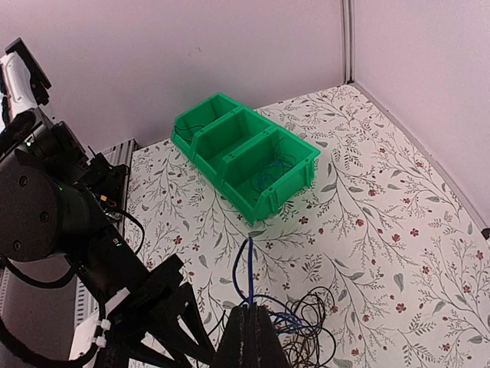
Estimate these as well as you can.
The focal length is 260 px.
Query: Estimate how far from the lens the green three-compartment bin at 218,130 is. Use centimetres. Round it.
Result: Around 60 centimetres.
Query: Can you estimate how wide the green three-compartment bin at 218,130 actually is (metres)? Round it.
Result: About 0.19 metres across.
